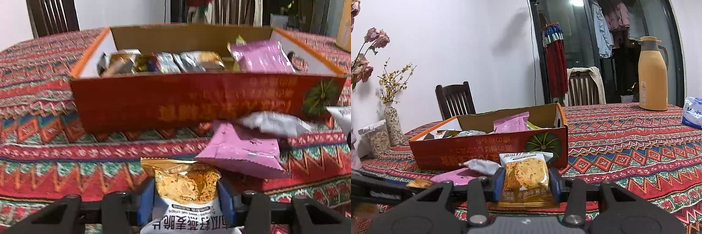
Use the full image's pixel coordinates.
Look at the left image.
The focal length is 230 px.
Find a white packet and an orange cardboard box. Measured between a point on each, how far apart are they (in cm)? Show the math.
White packet: pixel (276, 123), depth ≈ 21.0 cm
Orange cardboard box: pixel (190, 102), depth ≈ 23.1 cm
Offset in the image plane ≈ 8.6 cm
Depth offset = 23.1 - 21.0 = 2.1 cm
Distance = sqrt(offset in the image plane^2 + depth offset^2) = sqrt(8.6^2 + 2.1^2) = 8.9 cm
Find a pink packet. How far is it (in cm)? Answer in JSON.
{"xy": [263, 57], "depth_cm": 27.1}
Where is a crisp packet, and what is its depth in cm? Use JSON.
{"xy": [188, 191], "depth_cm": 13.5}
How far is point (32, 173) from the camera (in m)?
0.190
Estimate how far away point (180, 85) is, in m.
0.216
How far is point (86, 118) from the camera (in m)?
0.228
